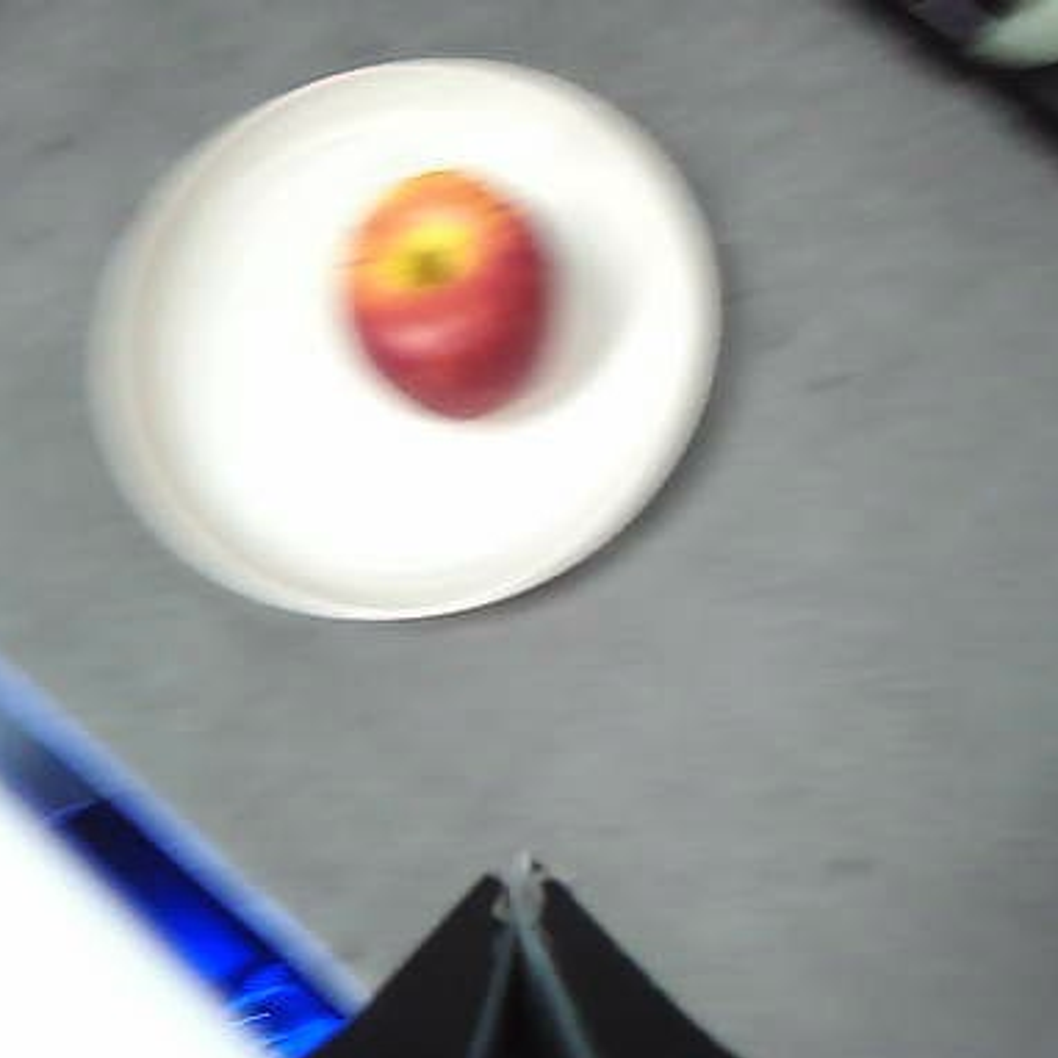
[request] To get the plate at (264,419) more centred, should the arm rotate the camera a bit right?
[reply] no
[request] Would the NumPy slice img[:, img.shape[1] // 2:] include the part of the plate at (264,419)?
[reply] no
